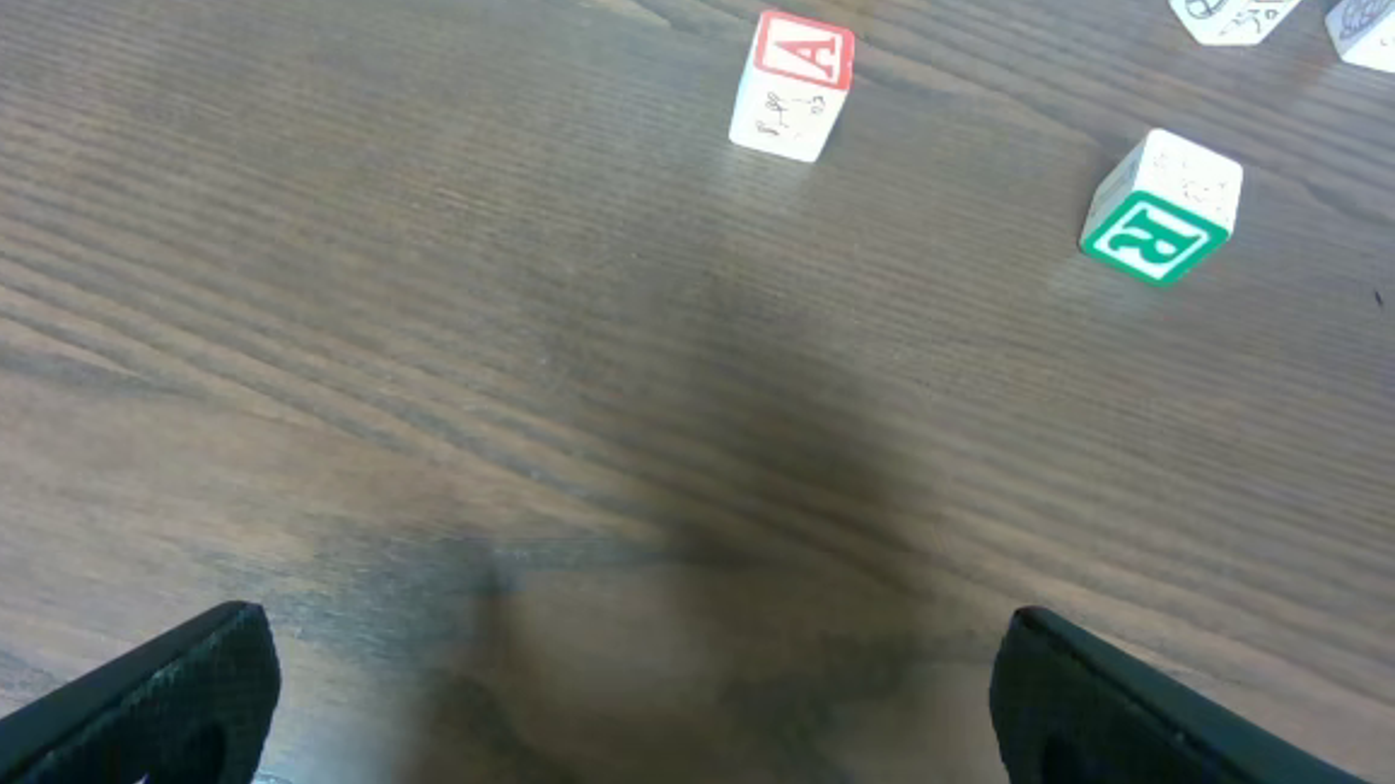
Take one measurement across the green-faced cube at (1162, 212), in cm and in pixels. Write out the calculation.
True size: about 4.2 cm
Edge pixels: (1135, 276), (1193, 144)
Apparent size = sqrt((1193 - 1135)^2 + (276 - 144)^2) = 144 px
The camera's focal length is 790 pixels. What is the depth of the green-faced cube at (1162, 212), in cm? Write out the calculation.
Depth = focal length * true size / apparent size = 790 * 4.2 / 144 = 23.0 cm
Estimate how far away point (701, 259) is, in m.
0.231
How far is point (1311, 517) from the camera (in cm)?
21.5
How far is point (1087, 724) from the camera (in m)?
0.077
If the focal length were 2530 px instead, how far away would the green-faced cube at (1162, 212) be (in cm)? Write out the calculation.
Depth = focal length * true size / apparent size = 2530 * 4.2 / 144 = 73.8 cm
